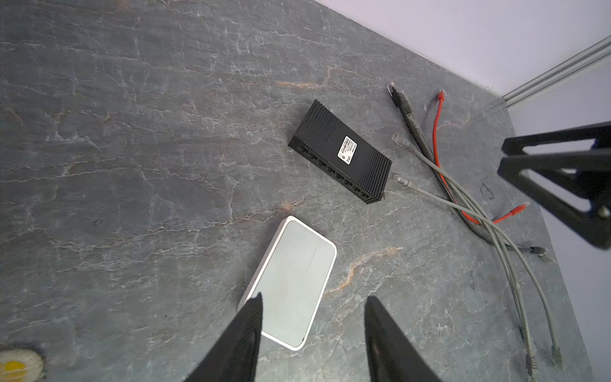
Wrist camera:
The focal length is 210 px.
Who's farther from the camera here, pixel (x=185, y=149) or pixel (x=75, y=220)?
pixel (x=185, y=149)
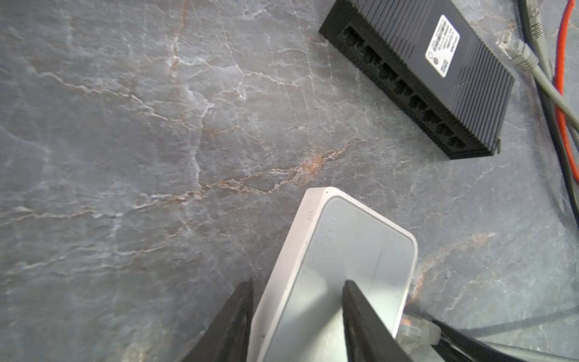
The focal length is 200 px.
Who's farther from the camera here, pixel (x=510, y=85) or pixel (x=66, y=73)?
pixel (x=510, y=85)
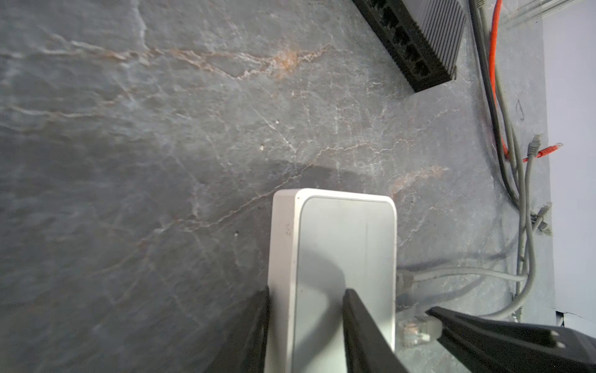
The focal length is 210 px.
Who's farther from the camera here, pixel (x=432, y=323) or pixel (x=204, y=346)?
pixel (x=432, y=323)
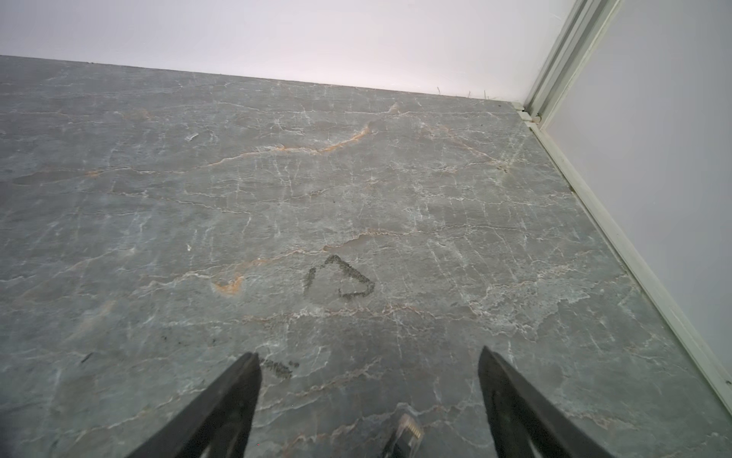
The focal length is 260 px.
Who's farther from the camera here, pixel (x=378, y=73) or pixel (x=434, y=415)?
pixel (x=378, y=73)
